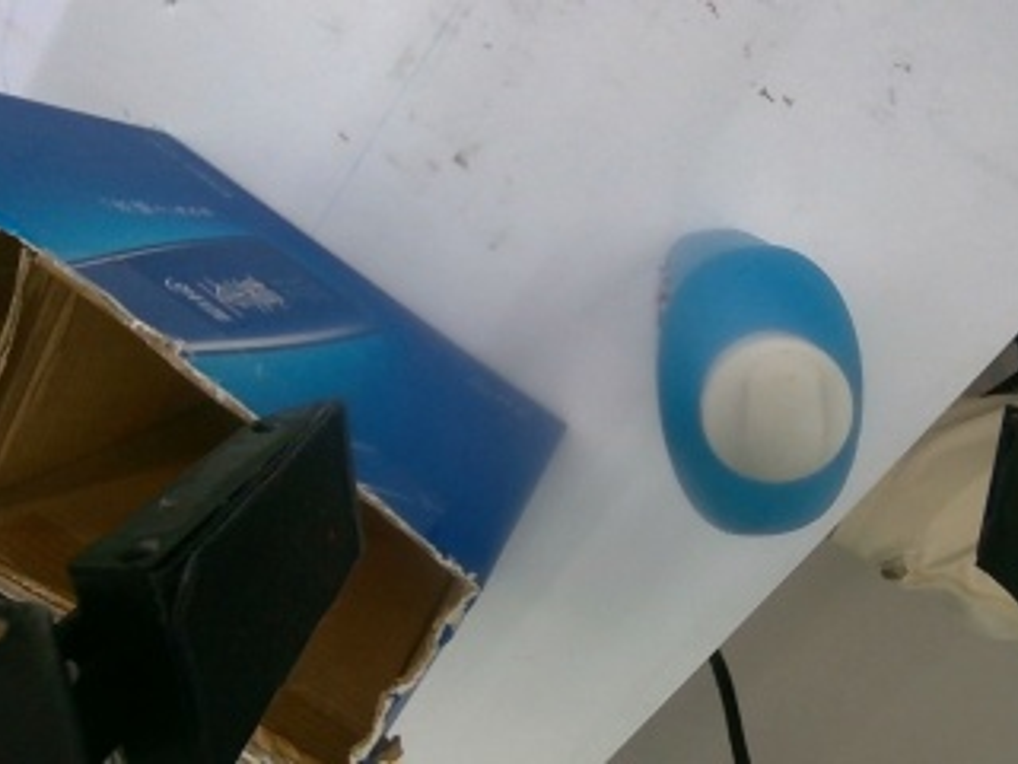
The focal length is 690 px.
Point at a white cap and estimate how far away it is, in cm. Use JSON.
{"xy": [777, 402], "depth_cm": 14.3}
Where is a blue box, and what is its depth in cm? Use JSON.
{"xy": [144, 316], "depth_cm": 18.7}
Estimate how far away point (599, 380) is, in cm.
35.0
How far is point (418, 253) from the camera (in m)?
0.341
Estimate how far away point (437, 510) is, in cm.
20.7
